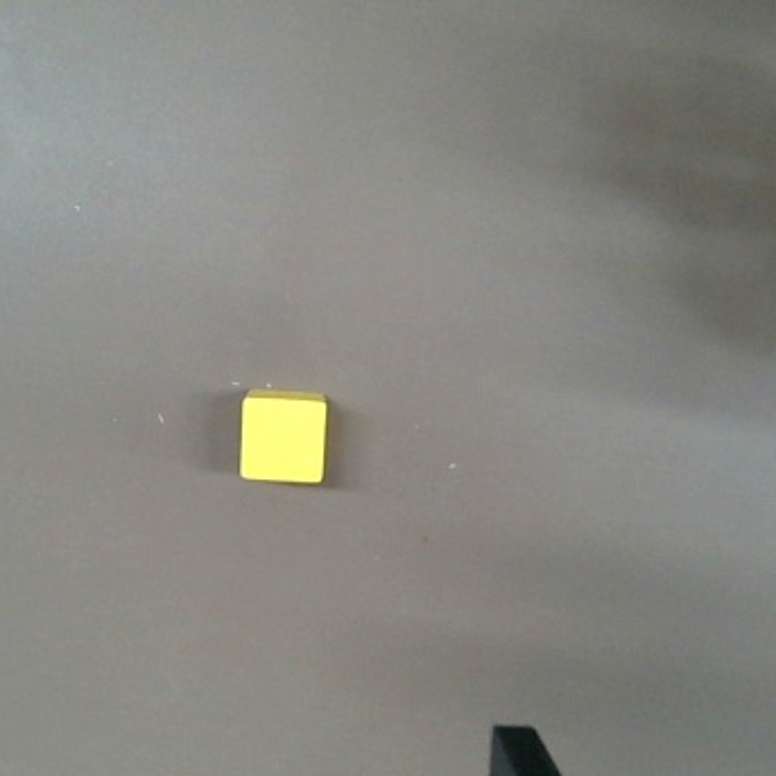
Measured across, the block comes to 52 mm.
